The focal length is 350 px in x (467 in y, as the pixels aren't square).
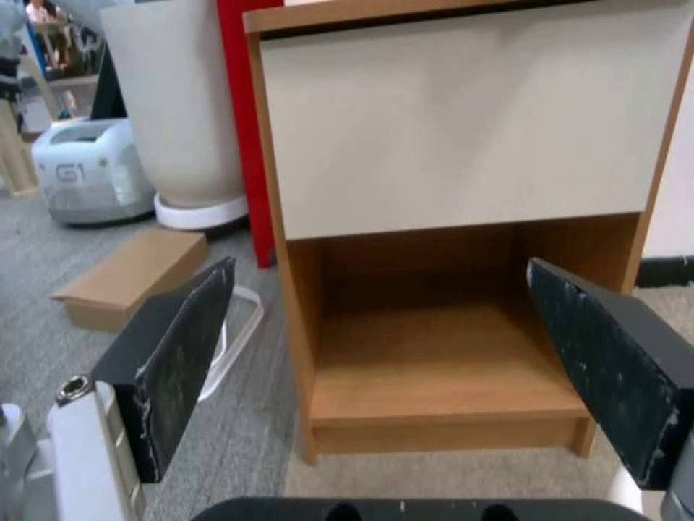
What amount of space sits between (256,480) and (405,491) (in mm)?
210

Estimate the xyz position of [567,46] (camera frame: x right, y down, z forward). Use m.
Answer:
(0.183, -0.134, 0.293)

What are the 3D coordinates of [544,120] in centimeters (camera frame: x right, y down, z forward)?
(17.6, -9.5, 31.6)

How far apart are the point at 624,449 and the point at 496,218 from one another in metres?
0.286

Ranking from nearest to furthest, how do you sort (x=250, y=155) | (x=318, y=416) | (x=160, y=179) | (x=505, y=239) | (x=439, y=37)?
(x=439, y=37) → (x=318, y=416) → (x=505, y=239) → (x=250, y=155) → (x=160, y=179)

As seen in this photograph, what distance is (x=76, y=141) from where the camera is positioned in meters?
1.133

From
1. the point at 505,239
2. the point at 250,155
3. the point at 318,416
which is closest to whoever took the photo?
the point at 318,416

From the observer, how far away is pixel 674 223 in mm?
678

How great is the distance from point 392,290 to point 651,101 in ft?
1.457

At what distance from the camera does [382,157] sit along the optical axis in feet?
1.096

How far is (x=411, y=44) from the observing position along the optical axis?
0.975ft

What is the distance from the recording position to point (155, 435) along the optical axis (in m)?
0.081

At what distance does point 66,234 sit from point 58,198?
0.096 metres

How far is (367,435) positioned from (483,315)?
0.260m

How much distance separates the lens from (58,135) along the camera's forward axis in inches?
46.37

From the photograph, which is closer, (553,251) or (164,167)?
(553,251)

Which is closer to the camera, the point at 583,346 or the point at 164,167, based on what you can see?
the point at 583,346

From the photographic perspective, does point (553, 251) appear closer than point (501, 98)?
No

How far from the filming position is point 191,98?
2.849 feet

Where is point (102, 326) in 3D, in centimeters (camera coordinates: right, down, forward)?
(-55.0, 11.0, 78.8)

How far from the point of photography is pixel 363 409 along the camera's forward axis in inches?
19.18

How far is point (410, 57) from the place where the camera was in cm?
30.1

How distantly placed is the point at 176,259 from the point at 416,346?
63.6 centimetres
